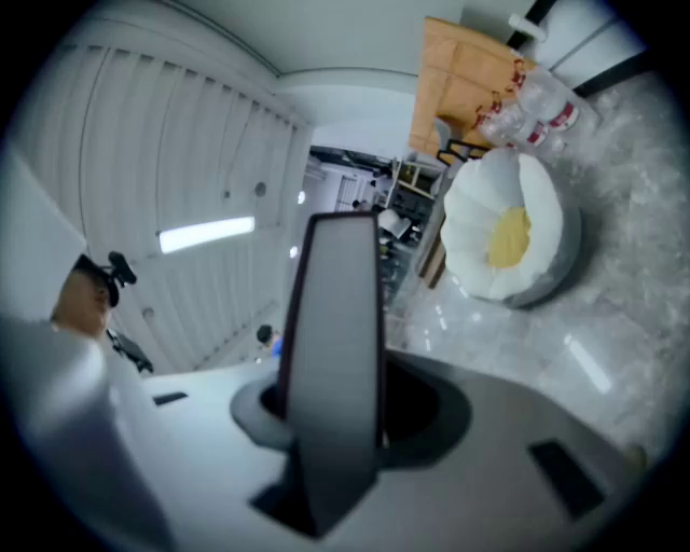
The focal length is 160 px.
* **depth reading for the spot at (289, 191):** 2.55 m.
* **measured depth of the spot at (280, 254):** 3.02 m.
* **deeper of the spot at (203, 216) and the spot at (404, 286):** The spot at (404, 286).
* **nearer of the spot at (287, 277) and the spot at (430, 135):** The spot at (430, 135).
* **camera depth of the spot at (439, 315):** 1.57 m.
